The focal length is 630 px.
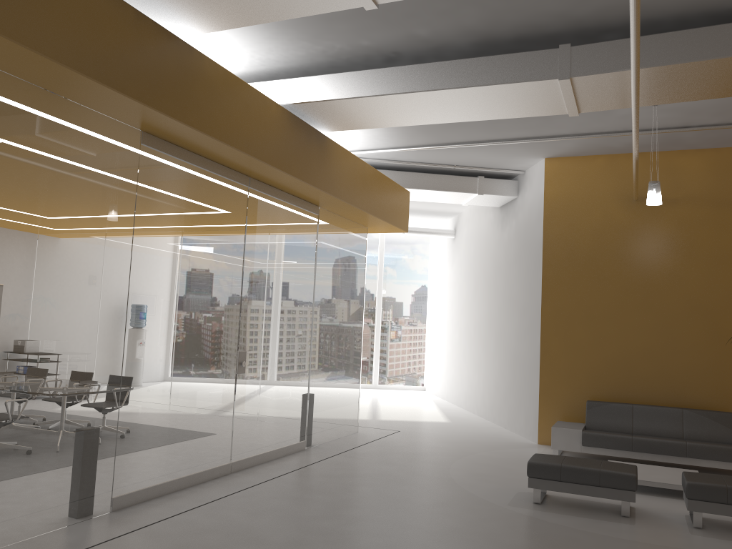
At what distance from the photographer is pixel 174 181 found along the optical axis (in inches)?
237

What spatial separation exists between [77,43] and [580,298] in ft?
25.5

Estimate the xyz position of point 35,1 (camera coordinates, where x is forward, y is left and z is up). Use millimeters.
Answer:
(4031, 2102, 1739)

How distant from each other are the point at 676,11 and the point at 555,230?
15.7 feet

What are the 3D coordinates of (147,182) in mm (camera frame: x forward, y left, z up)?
(5686, 1959, 824)

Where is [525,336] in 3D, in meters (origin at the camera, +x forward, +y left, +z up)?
(10.51, -2.65, -1.03)

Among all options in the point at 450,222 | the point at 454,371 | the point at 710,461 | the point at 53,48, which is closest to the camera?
the point at 53,48

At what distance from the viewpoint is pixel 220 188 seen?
6681 millimetres

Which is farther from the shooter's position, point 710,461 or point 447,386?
point 447,386

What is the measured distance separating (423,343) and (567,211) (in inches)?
338

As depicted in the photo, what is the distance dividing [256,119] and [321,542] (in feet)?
13.1

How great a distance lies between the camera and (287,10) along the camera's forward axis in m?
5.00

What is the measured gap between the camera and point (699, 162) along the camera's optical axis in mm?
9271

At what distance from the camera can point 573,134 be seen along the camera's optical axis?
350 inches

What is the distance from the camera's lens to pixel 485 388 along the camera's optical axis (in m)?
12.5

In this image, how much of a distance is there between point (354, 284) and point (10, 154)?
5.97 m

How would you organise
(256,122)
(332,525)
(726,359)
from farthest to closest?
(726,359) → (256,122) → (332,525)

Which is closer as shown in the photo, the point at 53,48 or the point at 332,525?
the point at 53,48

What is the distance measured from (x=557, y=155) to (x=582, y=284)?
6.78ft

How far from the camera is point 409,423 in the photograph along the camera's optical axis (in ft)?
37.1

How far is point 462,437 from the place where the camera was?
10.1 m

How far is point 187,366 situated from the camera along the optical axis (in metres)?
6.22

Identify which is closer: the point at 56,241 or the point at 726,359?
the point at 56,241
